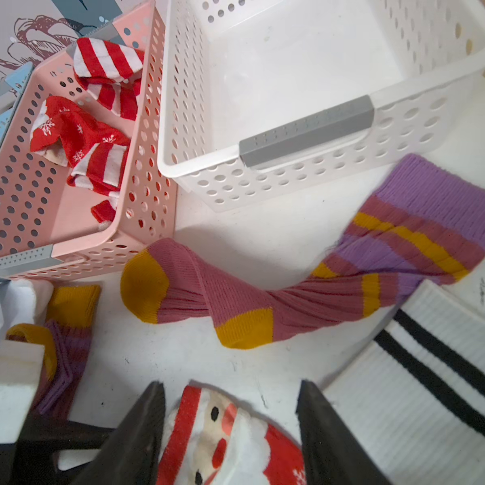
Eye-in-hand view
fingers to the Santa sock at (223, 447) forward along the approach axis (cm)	4
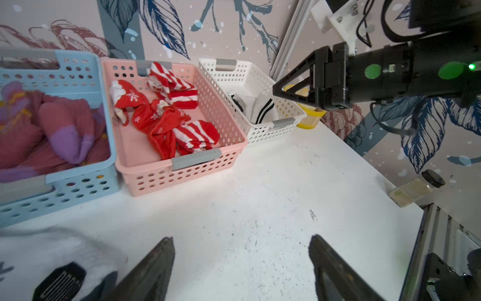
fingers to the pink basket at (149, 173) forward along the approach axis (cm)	14
